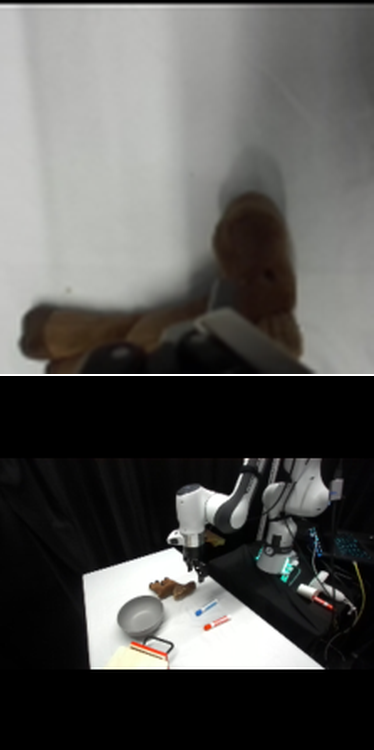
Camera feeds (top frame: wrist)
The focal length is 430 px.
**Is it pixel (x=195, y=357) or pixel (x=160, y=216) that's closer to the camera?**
Pixel (x=195, y=357).

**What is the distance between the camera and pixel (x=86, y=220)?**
It's 11 in away.

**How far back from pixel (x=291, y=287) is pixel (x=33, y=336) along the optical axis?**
Estimated 2 in.

